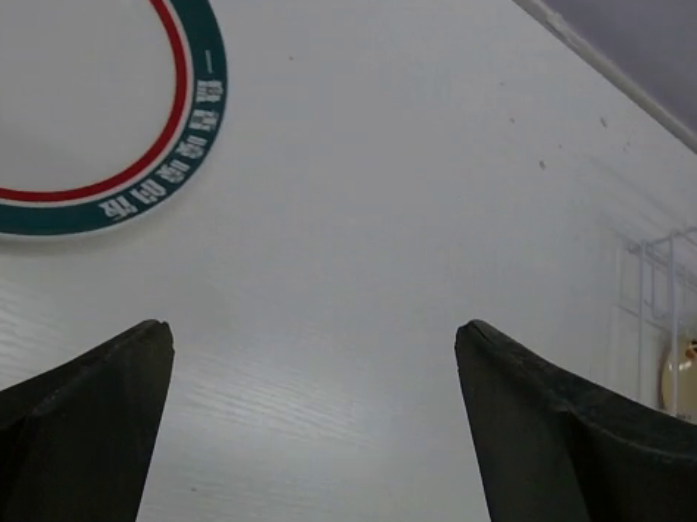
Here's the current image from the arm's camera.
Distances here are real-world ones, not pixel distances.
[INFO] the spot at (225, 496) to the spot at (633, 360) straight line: 39.5 centimetres
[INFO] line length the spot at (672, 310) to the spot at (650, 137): 18.8 centimetres
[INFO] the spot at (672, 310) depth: 57.6 centimetres
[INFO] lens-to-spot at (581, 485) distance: 7.8 centimetres
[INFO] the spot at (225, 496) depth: 29.2 centimetres
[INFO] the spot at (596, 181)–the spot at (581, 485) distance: 51.8 centimetres
